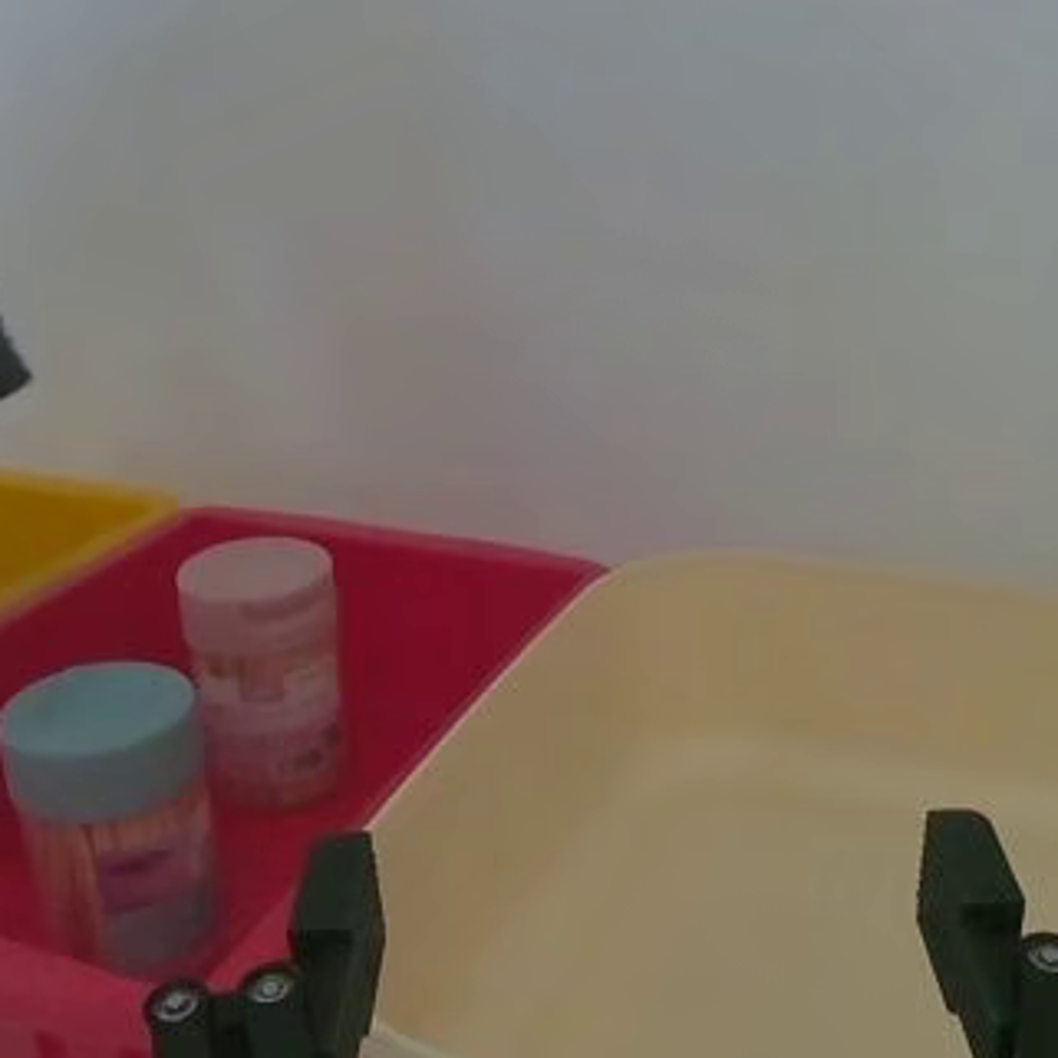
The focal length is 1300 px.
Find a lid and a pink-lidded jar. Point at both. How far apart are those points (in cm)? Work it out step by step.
Lid: at (97, 743), depth ≈ 31.9 cm
Pink-lidded jar: at (258, 594), depth ≈ 40.1 cm
Offset in the image plane ≈ 4.1 cm
Depth offset = 40.1 - 31.9 = 8.2 cm
Distance = sqrt(offset in the image plane^2 + depth offset^2) = sqrt(4.1^2 + 8.2^2) = 9.2 cm
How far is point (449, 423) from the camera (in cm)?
53.2
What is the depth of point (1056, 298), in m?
0.435
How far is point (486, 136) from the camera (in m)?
0.480
